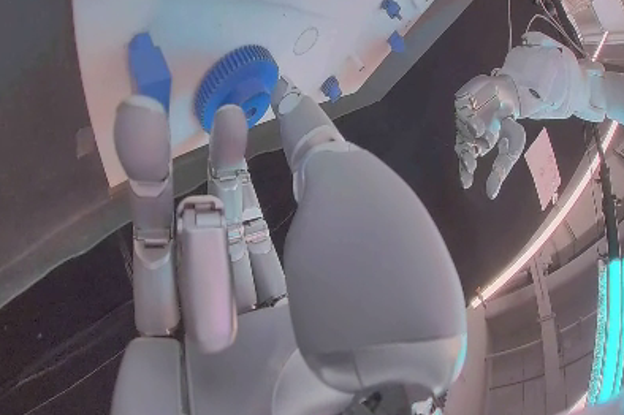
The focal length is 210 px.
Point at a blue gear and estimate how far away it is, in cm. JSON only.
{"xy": [246, 76], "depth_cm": 11.7}
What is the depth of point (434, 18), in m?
0.334
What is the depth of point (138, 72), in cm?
5.8
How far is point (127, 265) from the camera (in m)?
0.491
